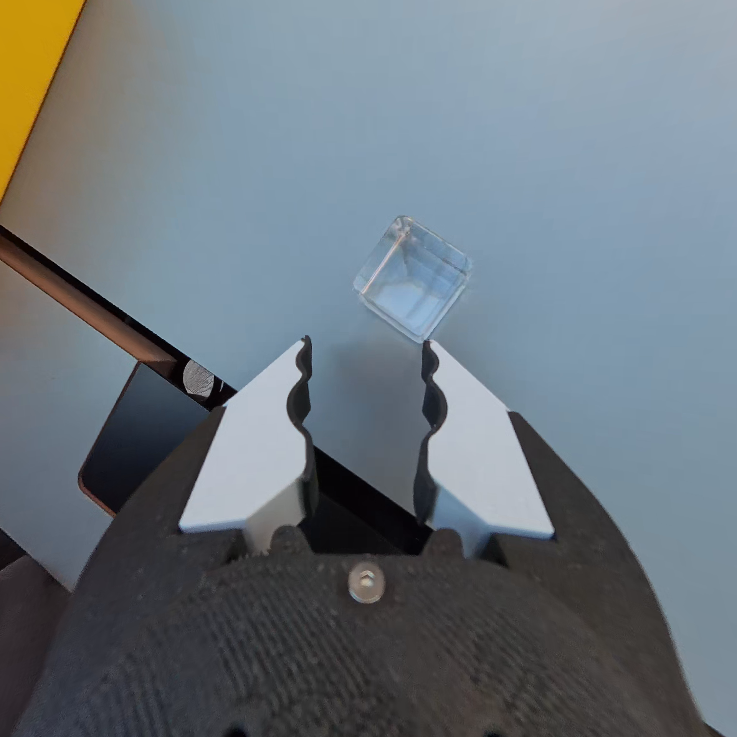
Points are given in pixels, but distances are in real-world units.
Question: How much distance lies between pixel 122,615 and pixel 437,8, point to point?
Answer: Around 0.263 meters

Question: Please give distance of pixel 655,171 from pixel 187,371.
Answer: Around 0.269 meters

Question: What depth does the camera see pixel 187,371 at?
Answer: Around 0.195 meters

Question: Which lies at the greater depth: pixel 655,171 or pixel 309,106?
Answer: Pixel 309,106

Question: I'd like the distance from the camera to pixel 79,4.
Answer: Around 0.195 meters

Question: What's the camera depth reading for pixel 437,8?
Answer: Around 0.160 meters

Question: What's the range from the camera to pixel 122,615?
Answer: Around 0.049 meters

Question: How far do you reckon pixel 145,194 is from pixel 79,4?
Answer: Around 0.130 meters

